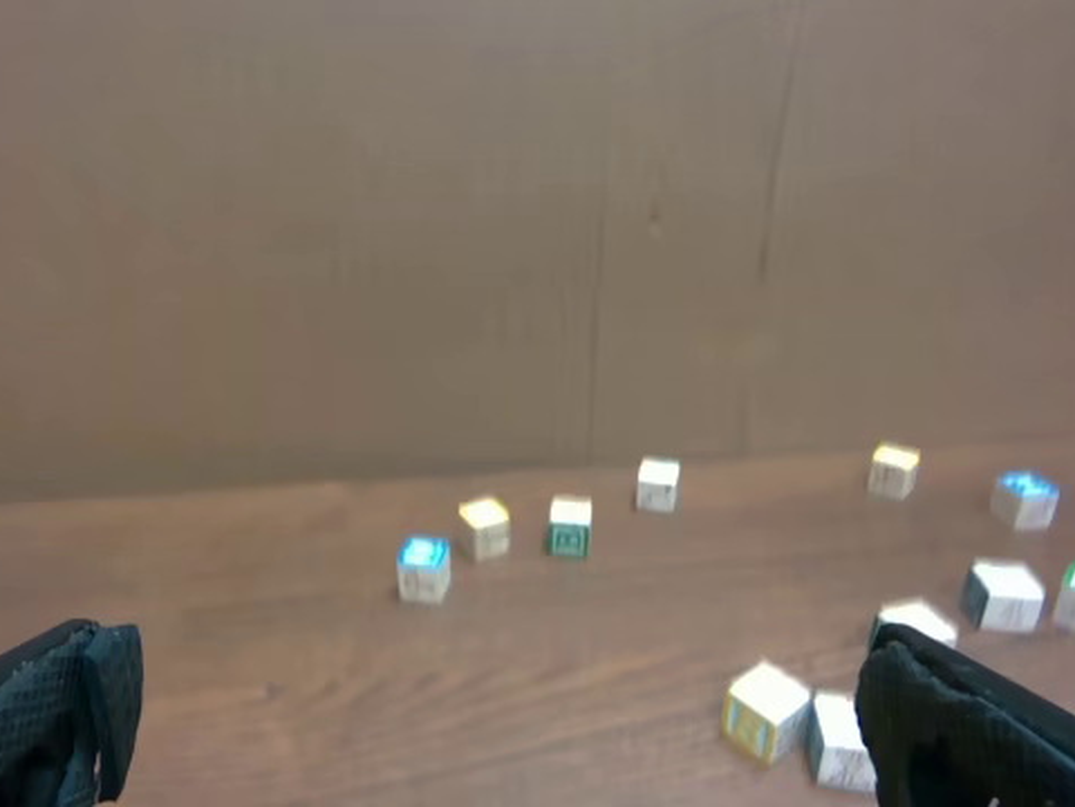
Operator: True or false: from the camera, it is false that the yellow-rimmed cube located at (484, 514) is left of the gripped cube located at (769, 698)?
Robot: false
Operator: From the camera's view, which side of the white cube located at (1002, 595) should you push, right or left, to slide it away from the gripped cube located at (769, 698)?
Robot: left
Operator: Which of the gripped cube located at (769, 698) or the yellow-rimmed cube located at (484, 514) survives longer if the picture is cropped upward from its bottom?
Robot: the yellow-rimmed cube
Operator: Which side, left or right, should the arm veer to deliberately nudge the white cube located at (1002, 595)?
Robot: right
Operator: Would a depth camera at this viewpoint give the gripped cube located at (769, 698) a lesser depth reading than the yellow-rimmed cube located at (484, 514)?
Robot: yes
